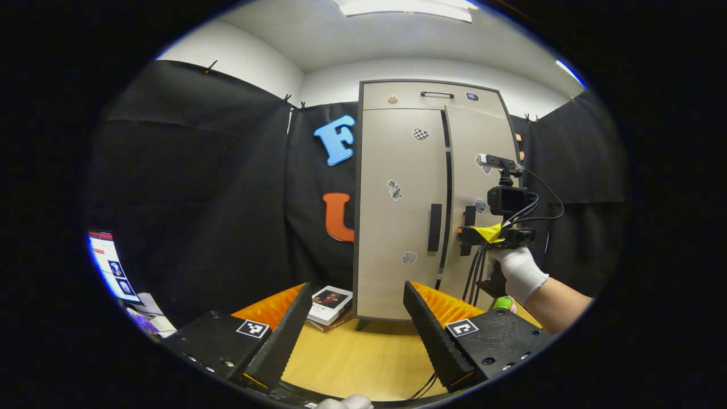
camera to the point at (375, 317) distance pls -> 56.8 cm
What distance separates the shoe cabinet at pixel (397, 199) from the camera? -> 51.5 cm
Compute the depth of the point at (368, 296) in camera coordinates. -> 56.1 cm
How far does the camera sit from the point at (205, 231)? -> 59.7 cm
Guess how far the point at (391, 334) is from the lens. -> 60.0 cm
